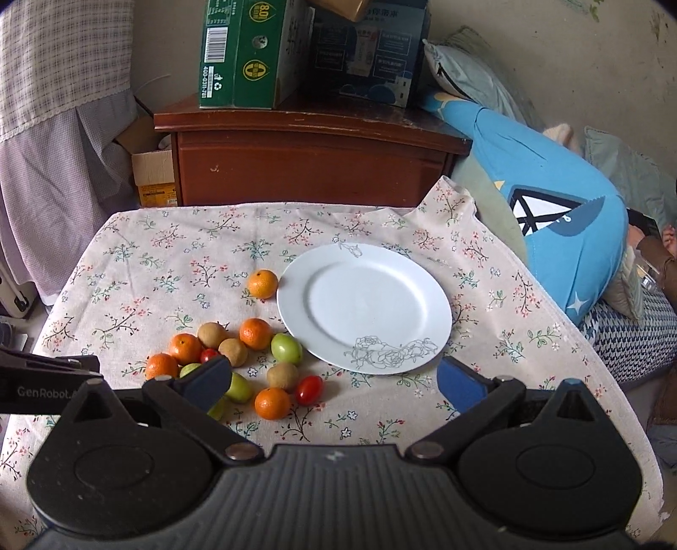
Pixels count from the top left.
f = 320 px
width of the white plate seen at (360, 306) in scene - 20 cm
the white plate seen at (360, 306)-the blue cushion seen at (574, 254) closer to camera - The blue cushion
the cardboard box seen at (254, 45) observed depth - 32 cm
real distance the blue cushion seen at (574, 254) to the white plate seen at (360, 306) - 25 cm
